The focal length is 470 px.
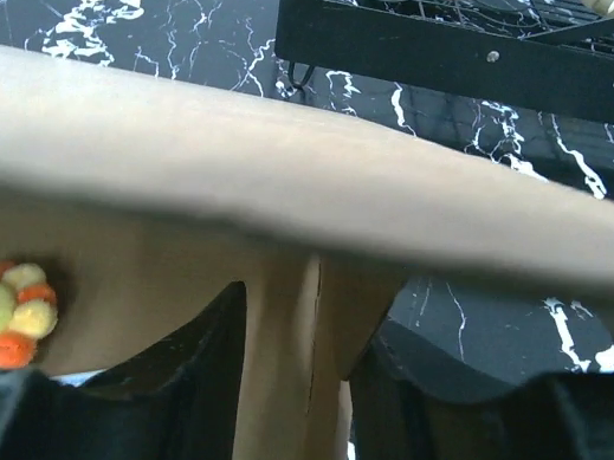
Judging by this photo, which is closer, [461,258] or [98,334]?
[461,258]

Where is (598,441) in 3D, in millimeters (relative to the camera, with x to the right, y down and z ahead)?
(20, 14, 31)

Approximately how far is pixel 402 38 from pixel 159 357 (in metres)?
0.29

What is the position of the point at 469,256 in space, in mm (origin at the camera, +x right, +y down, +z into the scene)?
(22, 4, 63)

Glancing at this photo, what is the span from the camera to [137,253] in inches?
8.78

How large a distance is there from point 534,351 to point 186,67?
0.30 meters

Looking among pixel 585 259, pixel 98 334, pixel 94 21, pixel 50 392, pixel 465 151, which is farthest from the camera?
pixel 94 21

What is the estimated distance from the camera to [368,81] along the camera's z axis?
38.0cm

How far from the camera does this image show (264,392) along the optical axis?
18.8 cm

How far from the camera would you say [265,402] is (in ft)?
0.61

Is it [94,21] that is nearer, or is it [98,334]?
[98,334]

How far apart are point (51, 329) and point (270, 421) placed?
98mm

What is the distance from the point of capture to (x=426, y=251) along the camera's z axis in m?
0.06

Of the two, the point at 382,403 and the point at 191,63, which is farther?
the point at 191,63

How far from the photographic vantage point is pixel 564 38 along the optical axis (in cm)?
31.6

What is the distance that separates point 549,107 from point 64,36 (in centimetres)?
37.3

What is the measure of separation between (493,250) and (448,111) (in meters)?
0.33

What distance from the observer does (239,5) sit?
425 millimetres

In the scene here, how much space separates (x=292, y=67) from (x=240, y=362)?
0.922ft

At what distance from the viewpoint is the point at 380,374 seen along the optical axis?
0.08 metres

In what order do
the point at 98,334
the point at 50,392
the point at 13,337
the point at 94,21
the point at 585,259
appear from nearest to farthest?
the point at 50,392 → the point at 585,259 → the point at 13,337 → the point at 98,334 → the point at 94,21

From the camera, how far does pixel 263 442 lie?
0.588 feet

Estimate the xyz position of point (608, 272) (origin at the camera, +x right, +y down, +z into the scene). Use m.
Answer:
(0.041, 0.006, 0.063)
